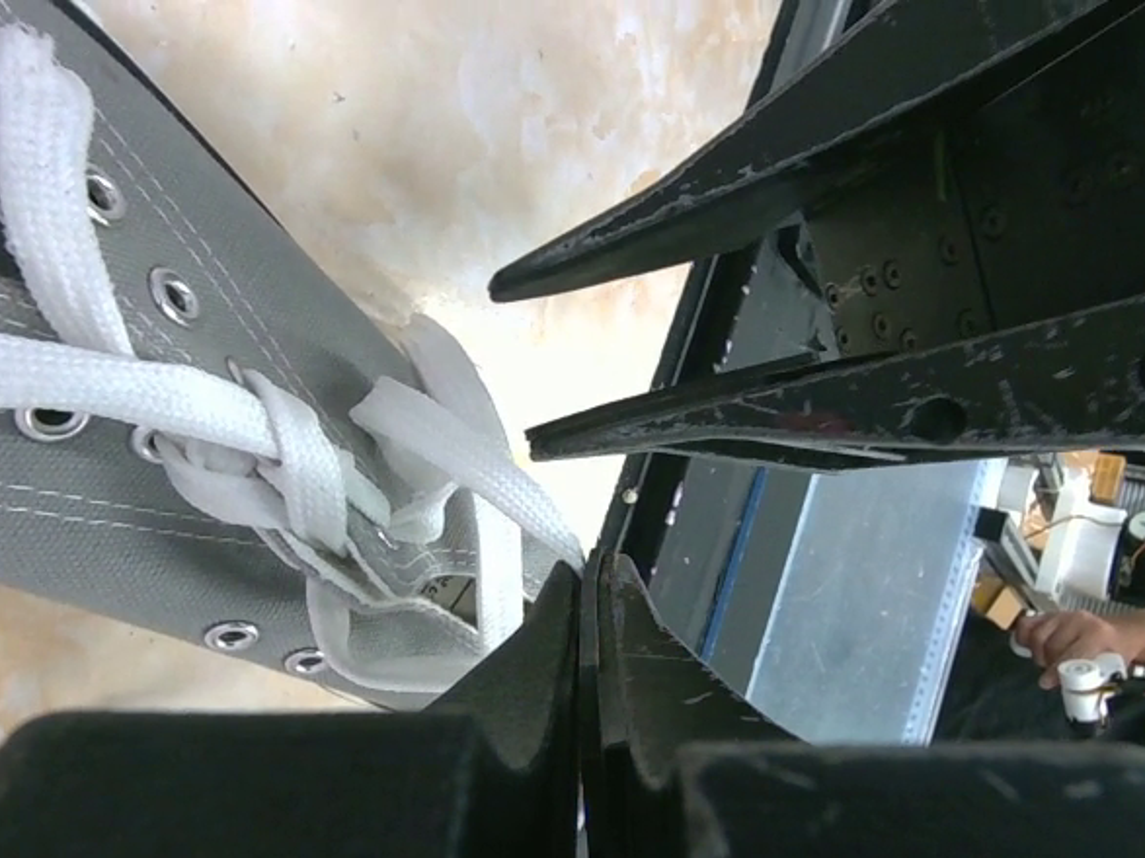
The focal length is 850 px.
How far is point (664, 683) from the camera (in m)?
0.091
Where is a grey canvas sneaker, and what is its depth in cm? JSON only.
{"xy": [84, 398], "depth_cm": 10.3}
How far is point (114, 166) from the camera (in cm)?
11.9
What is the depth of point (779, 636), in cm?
44.6
